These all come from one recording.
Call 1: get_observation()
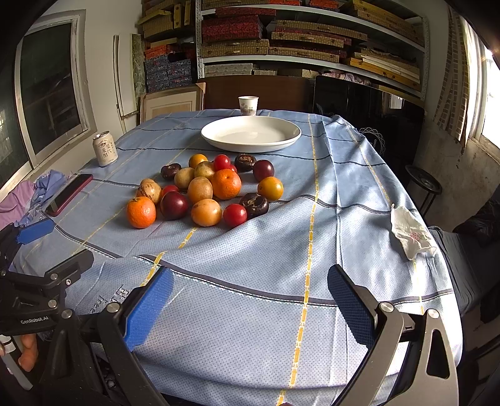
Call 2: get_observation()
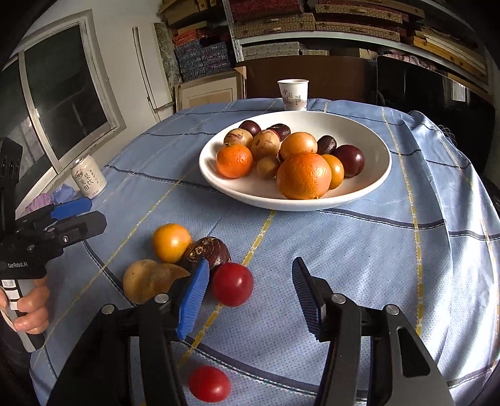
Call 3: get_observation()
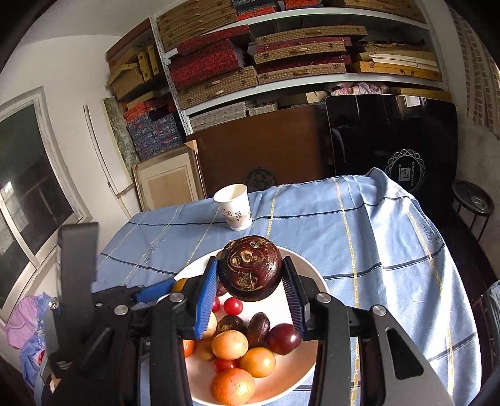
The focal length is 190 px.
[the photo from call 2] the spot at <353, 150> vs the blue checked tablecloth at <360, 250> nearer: blue checked tablecloth at <360, 250>
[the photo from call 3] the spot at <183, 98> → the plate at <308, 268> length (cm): 127.3
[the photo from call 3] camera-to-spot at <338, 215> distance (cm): 37.3
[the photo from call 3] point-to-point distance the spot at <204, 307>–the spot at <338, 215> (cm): 36.0
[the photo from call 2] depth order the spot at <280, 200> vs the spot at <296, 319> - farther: spot at <280, 200>
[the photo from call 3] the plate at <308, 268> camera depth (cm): 25.2
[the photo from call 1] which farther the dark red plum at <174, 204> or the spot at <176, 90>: spot at <176, 90>
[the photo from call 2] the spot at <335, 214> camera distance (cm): 18.4
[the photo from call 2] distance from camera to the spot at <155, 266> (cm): 12.8
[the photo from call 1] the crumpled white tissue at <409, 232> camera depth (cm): 21.5
